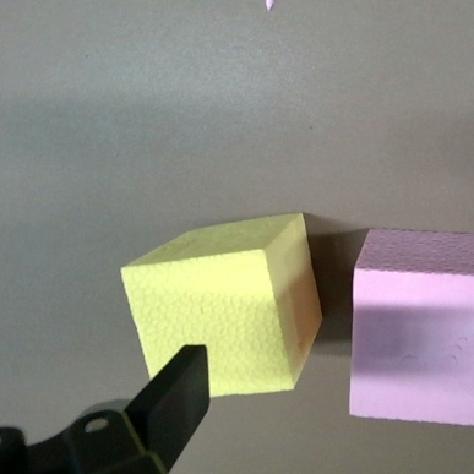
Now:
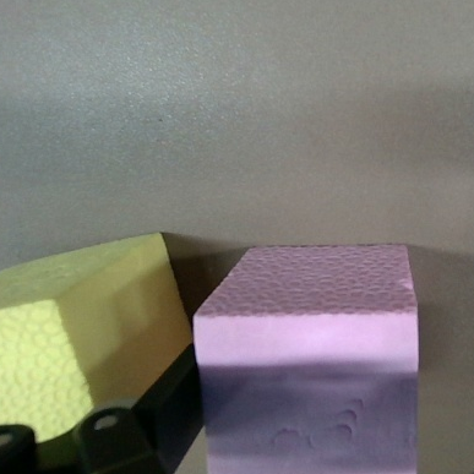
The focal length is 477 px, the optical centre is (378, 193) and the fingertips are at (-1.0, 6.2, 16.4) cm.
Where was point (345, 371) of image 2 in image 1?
[457, 316]
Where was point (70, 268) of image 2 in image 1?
[250, 232]
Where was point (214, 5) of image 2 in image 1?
[359, 44]
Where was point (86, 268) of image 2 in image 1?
[265, 232]
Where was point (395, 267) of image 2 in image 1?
out of view
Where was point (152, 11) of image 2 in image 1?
[313, 47]
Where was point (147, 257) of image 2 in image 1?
[297, 230]
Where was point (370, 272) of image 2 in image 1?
[469, 251]
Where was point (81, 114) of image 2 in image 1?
[253, 120]
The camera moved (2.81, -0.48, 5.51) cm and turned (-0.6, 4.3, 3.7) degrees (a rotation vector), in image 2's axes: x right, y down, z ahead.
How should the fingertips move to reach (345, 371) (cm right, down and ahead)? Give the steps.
In image 1: (457, 316)
Lens distortion: small
Corrected for the turn = (457, 316) rotated by (0.6, -4.3, -3.7) degrees = (428, 305)
Parallax in x = 428 − 345 = 83 px
Pixels from centre = 428 − 378 = 50 px
Depth = (focal length × move right − pixels from centre × move ahead) ÷ parallax = (477 × 2.81 − 50 × 5.51) ÷ 83 = (1340.37 − 275.5) ÷ 83 = 1064.87 ÷ 83 = 12.8 cm
Right of the camera = (x − centre x) × depth ÷ focal length = (345 − 378) × 12.8 ÷ 477 = -0.9 cm
Down from the camera = (y − centre y) × depth ÷ focal length = (371 − 193) × 12.8 ÷ 477 = 4.8 cm
From the fingertips = (right, down, depth) − fingertips = (-0.9, 4.8, 12.8) − (-1.0, 6.2, 16.4) = (0.1, -1.4, -3.6) cm
Between the fingers? maybe
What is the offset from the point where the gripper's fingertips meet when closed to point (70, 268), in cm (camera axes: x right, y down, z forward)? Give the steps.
In image 1: (250, 232)
Lens distortion: small
Corrected for the turn = (250, 232) rotated by (0.6, -4.3, -3.7) degrees = (214, 237)
Parallax in x = 214 − 70 = 144 px
Pixels from centre = 214 − 378 = -164 px
Depth = (focal length × move right − pixels from centre × move ahead) ÷ parallax = (477 × 2.81 − (-164) × 5.51) ÷ 144 = (1340.37 − (-903.64)) ÷ 144 = 2244.01 ÷ 144 = 15.6 cm
Right of the camera = (x − centre x) × depth ÷ focal length = (70 − 378) × 15.6 ÷ 477 = -10.1 cm
Down from the camera = (y − centre y) × depth ÷ focal length = (268 − 193) × 15.6 ÷ 477 = 2.5 cm
From the fingertips = (right, down, depth) − fingertips = (-10.1, 2.5, 15.6) − (-1.0, 6.2, 16.4) = (-9.1, -3.7, -0.8) cm
Between the fingers? no
